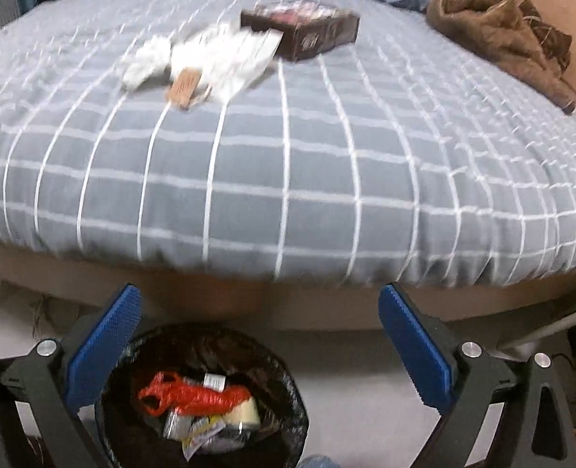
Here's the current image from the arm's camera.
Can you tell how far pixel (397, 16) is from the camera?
Roughly 24.2 in.
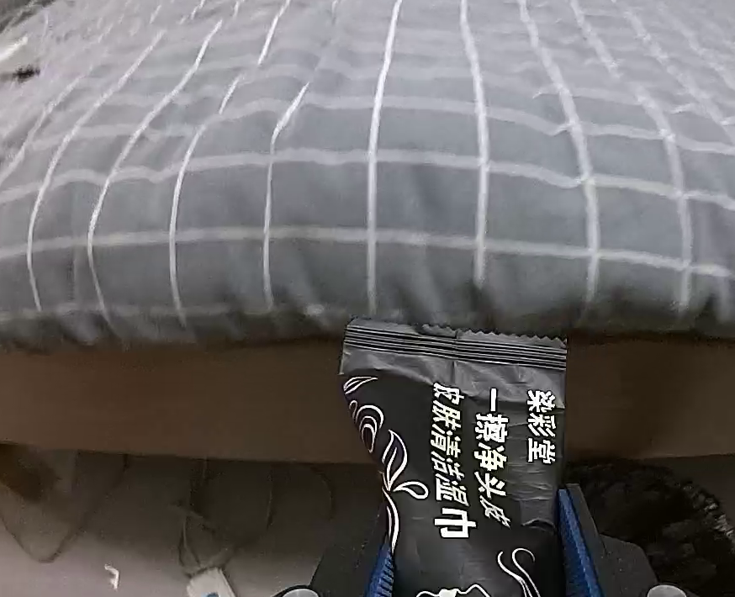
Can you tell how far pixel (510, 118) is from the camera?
Roughly 9.3 in.
